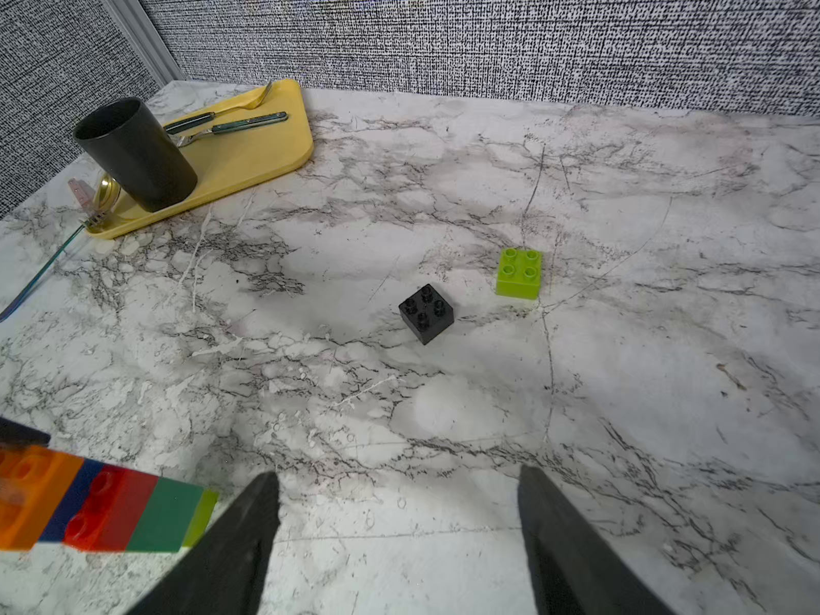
Q: Forward distance along the tool axis, fingertips to the black lego brick seen at 426,310, in mm? A rough figure will do.
A: 179 millimeters.
Q: How far left or right should I steer the arm to line up with the black lego brick seen at 426,310, in mm? A rough figure will do.
A: 22 millimeters right.
